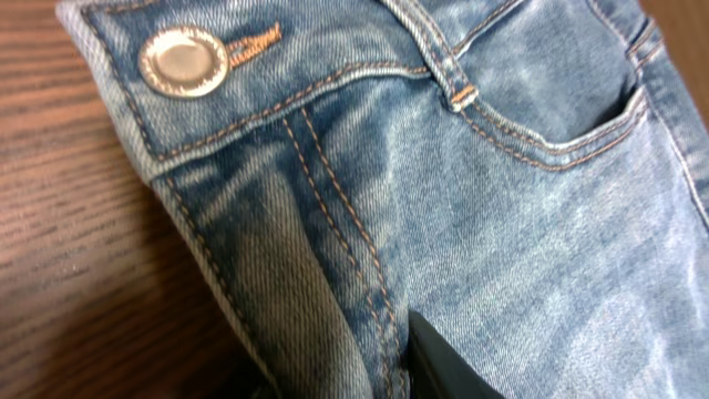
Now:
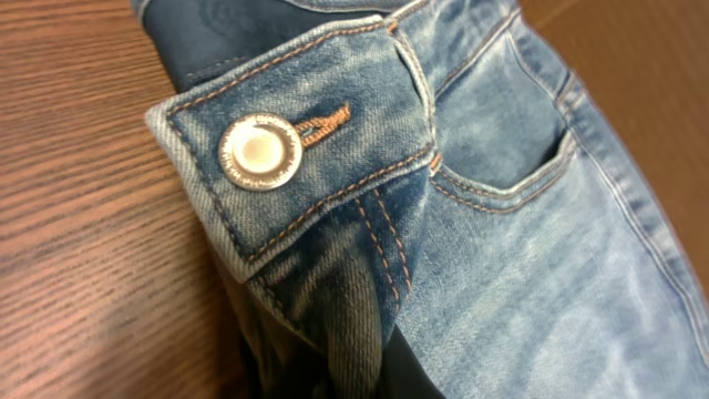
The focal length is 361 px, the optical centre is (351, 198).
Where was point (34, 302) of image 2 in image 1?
out of view
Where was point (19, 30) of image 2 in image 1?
out of view
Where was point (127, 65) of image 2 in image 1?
out of view
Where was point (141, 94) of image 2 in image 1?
out of view
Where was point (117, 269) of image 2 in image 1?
[64, 201]
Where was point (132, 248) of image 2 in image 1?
[87, 175]
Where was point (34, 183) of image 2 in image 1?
out of view
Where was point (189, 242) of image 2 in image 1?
hidden
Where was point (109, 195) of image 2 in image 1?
[58, 99]
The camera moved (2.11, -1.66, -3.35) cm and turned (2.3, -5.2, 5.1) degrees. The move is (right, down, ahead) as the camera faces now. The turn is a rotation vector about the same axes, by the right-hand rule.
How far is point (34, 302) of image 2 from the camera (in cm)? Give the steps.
Match in image 1: out of view, so can't triangulate
Depth by eye ≈ 12.9 cm
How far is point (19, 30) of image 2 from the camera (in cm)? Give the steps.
Match in image 1: out of view, so can't triangulate
Depth by eye ≈ 15.4 cm
